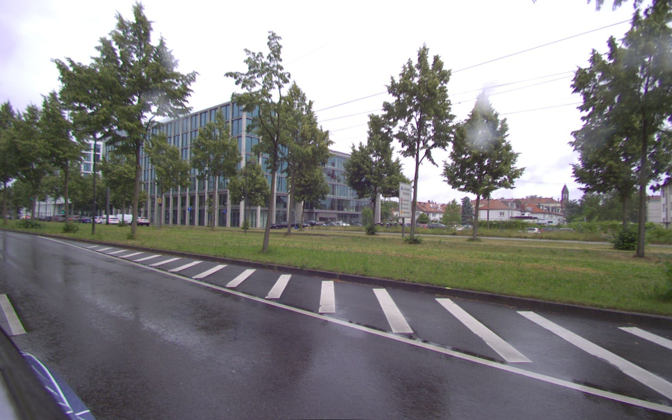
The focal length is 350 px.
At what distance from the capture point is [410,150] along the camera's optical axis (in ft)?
72.2

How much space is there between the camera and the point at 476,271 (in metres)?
8.56

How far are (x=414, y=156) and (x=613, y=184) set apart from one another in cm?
1650

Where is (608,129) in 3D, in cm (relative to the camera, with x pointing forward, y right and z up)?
(1394, 1108, 309)

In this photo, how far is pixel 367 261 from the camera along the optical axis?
8907 mm

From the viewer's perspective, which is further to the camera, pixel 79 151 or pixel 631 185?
pixel 631 185

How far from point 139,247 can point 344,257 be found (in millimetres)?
8735

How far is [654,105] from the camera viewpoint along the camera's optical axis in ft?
42.9

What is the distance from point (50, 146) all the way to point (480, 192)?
29.9 m

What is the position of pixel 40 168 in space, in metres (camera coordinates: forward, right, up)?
(30.56, -25.43, 3.41)

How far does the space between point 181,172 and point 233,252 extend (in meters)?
30.0

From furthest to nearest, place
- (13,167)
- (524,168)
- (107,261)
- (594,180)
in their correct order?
(13,167), (524,168), (594,180), (107,261)

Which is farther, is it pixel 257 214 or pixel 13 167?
pixel 257 214

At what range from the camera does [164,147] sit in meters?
38.0

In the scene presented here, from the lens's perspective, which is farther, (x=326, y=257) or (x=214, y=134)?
(x=214, y=134)

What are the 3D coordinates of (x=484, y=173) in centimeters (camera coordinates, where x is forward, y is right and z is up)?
(2912, 1281, 286)

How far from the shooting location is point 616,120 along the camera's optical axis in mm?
14901

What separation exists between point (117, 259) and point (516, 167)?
2892cm

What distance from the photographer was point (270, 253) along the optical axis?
1108 centimetres

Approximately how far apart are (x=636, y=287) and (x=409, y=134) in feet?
52.6

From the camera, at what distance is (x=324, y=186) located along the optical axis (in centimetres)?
4188

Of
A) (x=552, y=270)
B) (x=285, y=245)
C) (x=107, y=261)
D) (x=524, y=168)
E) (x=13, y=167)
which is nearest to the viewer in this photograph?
(x=552, y=270)

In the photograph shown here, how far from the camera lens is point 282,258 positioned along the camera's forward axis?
393 inches
